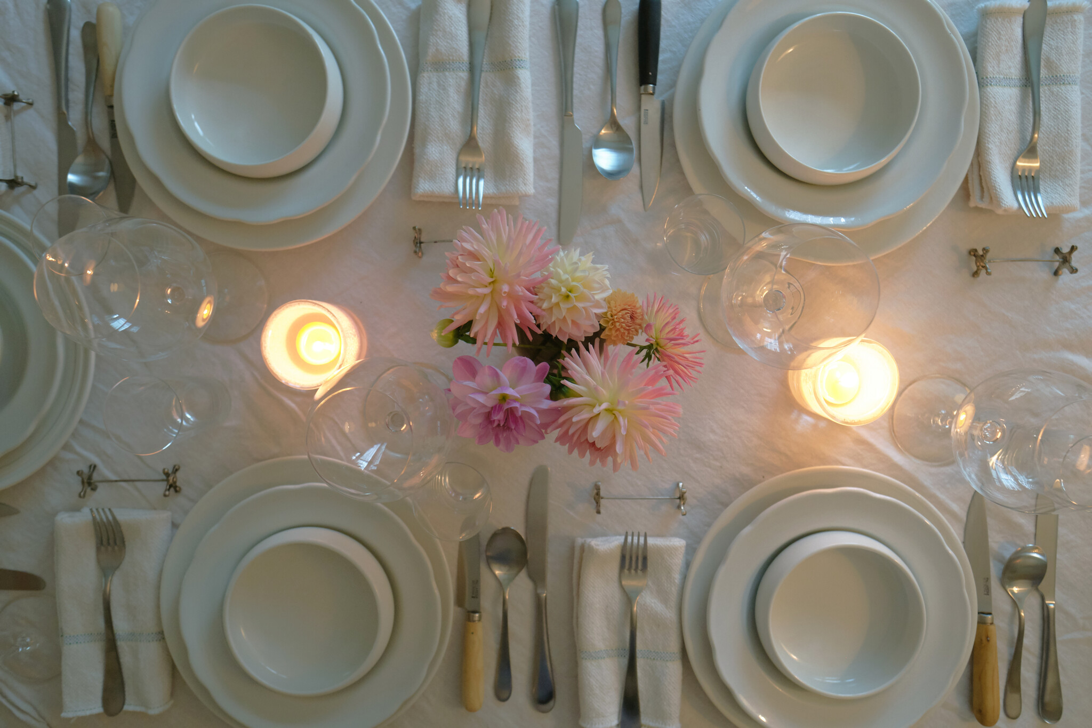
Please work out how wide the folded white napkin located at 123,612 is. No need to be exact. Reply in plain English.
Looks like 10 centimeters.
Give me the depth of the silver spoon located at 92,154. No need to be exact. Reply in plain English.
Maybe 72 centimeters.
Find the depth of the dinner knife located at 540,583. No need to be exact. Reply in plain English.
Approximately 73 centimeters.
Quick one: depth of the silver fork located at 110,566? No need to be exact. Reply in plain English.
The camera is 71 centimeters from the silver fork located at 110,566.
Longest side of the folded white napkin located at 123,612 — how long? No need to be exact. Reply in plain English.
Somewhere around 20 centimeters.
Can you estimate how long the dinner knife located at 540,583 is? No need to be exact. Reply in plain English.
About 25 centimeters.
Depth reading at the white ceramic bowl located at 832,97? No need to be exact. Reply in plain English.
Roughly 72 centimeters.
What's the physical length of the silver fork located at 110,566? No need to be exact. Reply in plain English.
around 20 centimeters
